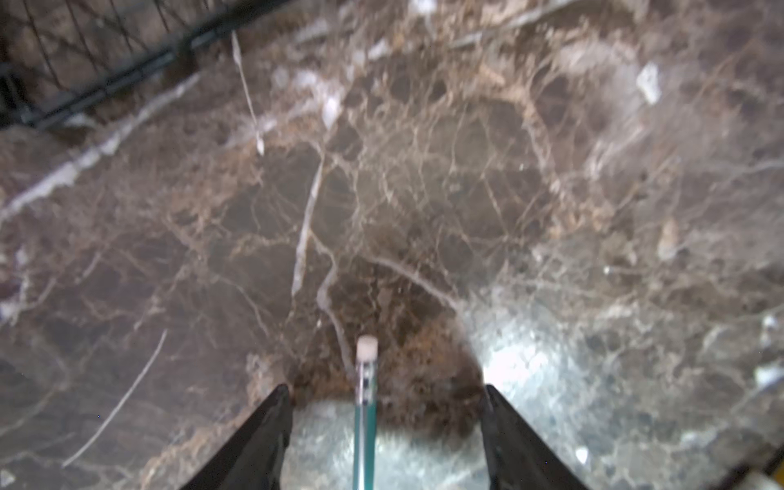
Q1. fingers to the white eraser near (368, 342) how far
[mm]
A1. Roughly 19 mm.

